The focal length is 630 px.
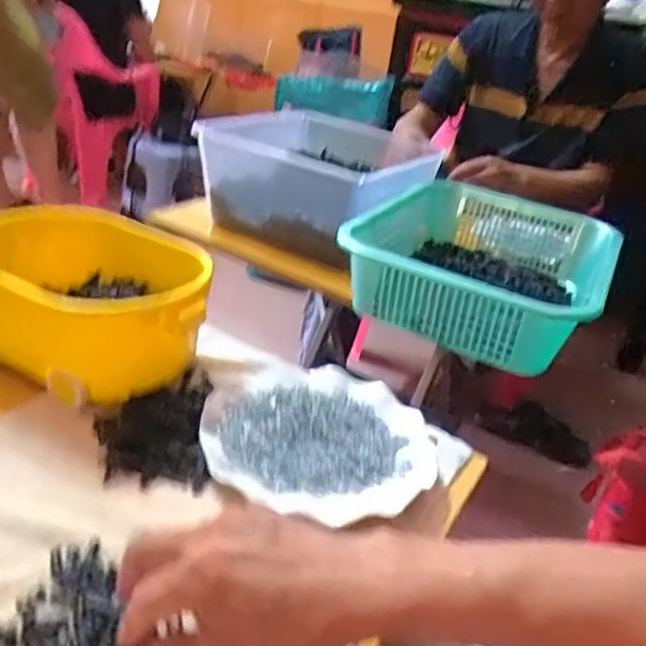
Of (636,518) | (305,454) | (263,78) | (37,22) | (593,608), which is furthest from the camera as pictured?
(263,78)

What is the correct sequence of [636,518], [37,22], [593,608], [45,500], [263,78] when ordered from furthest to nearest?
[263,78] → [37,22] → [636,518] → [45,500] → [593,608]

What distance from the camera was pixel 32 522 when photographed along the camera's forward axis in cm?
41.6

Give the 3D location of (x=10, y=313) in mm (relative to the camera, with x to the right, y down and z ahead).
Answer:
(-245, -8, 498)

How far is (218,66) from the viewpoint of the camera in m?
2.599

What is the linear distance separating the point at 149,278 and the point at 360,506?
13.49 inches

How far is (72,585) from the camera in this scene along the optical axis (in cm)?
37.8

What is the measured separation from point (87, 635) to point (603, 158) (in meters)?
1.616

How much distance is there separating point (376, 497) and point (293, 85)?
64.07 inches

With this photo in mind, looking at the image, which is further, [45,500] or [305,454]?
[305,454]

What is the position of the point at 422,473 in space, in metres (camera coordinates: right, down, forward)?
(0.076, 0.116, 0.489)

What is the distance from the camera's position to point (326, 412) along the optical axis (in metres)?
0.538

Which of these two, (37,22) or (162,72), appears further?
(162,72)

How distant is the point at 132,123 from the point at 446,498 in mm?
1959

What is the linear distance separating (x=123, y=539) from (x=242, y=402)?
156 millimetres

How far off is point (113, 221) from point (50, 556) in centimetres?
34.3

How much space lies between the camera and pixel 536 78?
145.2cm

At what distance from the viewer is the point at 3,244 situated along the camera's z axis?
623 mm

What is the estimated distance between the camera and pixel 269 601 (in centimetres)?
30.1

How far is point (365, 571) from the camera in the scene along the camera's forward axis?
318 millimetres

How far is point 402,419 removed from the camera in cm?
54.7

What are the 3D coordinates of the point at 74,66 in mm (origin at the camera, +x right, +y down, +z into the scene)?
(-778, -803, 1982)

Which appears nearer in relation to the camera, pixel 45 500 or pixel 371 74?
pixel 45 500
